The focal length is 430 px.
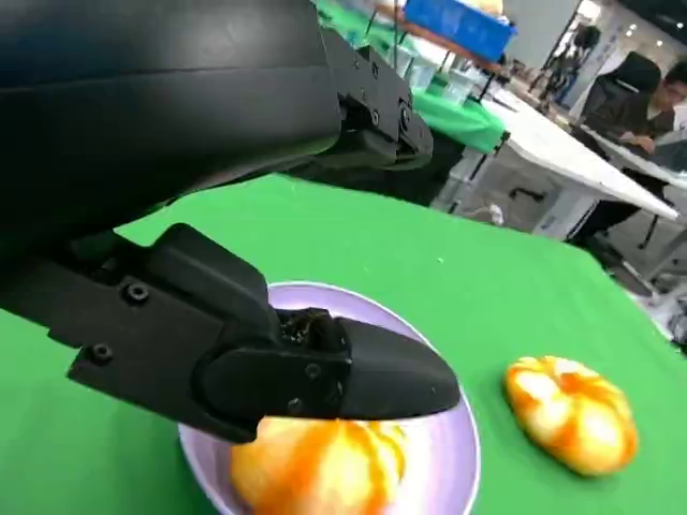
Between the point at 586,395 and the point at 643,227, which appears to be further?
the point at 643,227

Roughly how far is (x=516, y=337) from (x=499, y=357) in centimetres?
5.2

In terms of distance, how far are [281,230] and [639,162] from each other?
2232 mm

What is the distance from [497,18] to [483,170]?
0.312 meters

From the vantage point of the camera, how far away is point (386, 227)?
524mm

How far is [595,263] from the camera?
708 millimetres

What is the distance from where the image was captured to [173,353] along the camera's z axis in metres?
0.084

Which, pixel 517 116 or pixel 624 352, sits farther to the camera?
pixel 517 116

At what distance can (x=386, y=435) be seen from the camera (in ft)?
0.788

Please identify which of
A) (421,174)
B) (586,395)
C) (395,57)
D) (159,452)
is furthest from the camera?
(421,174)

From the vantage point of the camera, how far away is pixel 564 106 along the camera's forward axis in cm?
525.1

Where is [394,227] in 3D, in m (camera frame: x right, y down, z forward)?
(0.057, -0.039, 0.532)

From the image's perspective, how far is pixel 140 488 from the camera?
8.11 inches

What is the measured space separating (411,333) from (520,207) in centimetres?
318.6

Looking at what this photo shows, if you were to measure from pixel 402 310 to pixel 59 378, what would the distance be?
27.3 centimetres

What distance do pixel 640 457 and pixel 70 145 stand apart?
461mm

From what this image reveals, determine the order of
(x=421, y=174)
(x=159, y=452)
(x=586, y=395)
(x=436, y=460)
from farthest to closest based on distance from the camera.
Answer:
1. (x=421, y=174)
2. (x=586, y=395)
3. (x=436, y=460)
4. (x=159, y=452)

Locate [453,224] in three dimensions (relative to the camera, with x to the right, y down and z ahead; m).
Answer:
(0.150, -0.050, 0.611)

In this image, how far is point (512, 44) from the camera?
1.150 metres

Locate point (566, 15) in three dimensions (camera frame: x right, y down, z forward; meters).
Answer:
(0.551, -0.623, 1.062)

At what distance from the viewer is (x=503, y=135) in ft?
2.998

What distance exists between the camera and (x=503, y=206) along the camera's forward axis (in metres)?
3.112

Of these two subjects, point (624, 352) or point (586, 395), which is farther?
point (624, 352)
